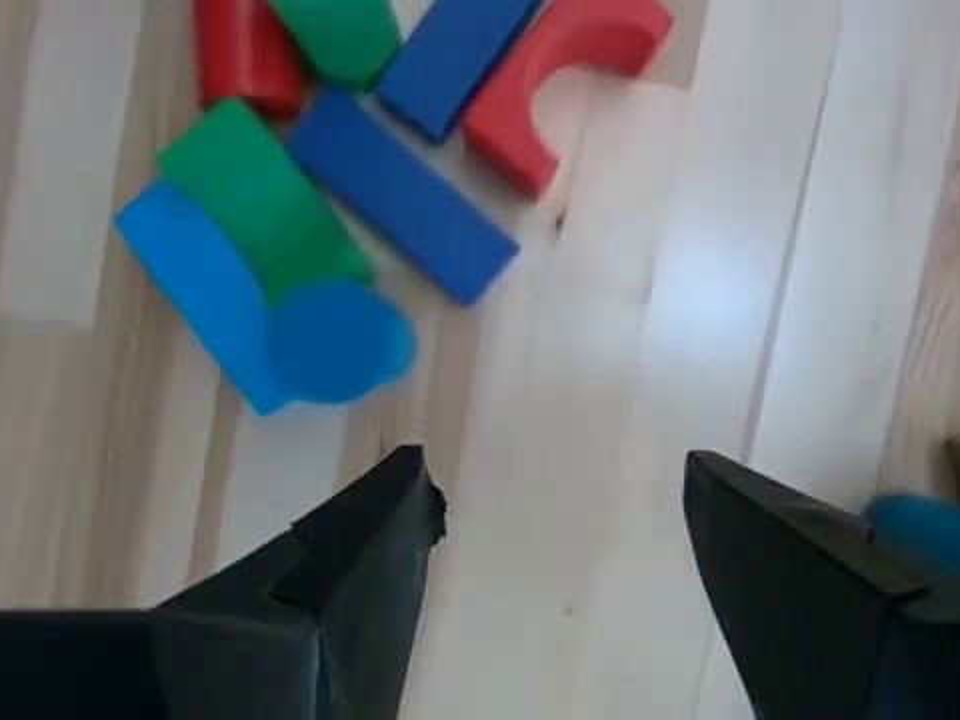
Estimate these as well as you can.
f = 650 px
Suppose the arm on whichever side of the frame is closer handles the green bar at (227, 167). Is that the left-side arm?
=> Yes
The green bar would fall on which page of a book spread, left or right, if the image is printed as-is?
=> Left
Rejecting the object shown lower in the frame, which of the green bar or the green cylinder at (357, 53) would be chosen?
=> The green cylinder
